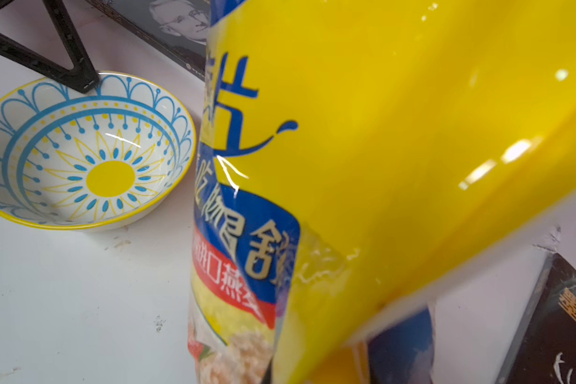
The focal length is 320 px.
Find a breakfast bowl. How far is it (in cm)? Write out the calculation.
Position in the image: (74, 160)
Edges: (79, 93), (79, 229)
Span in the image = 229 − 93 = 136 px
Physical span ≈ 9.2 cm
Depth = focal length × physical span / span in the image = 320 × 9.2 / 136 = 21.6 cm
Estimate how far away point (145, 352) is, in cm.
19.8
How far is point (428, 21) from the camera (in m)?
0.061
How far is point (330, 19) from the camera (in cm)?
7.4
